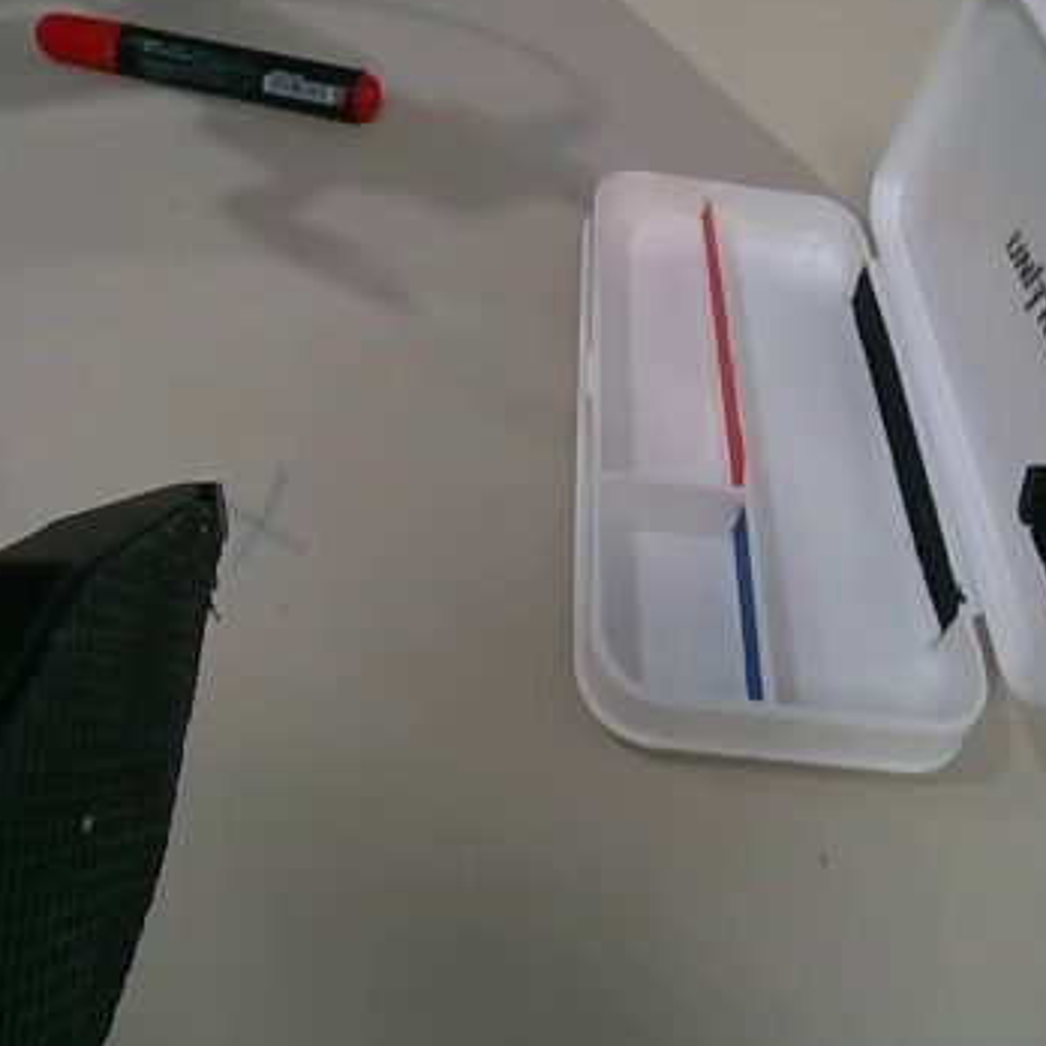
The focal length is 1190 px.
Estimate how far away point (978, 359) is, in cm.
30.7
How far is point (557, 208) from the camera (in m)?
0.378
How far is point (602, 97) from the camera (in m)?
0.439
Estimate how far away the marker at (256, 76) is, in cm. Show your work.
Physical size: about 12.2 cm
Edges: (36, 34), (381, 101)
Apparent size = sqrt((381 - 36)^2 + (101 - 34)^2) = 351 px
Distance from the camera = focal length * physical size / apparent size = 1190 * 12.2 / 351 = 41.4 cm
